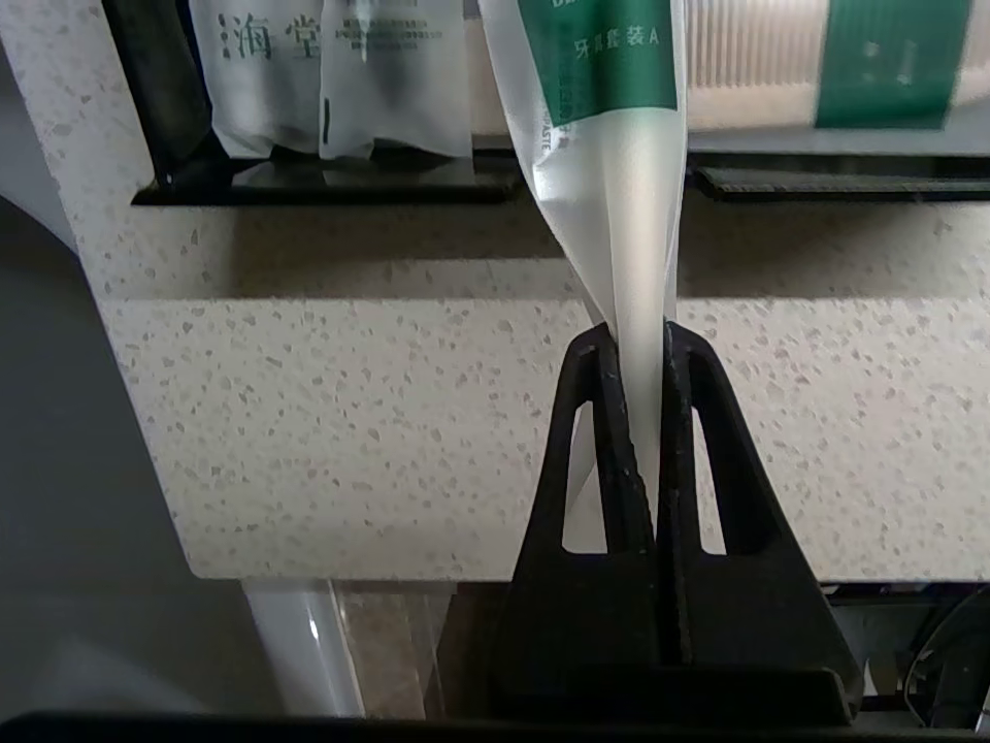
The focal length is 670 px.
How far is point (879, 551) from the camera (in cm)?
25.0
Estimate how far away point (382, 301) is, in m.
0.21
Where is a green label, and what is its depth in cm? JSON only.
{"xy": [602, 39], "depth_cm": 11.6}
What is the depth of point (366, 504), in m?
0.24
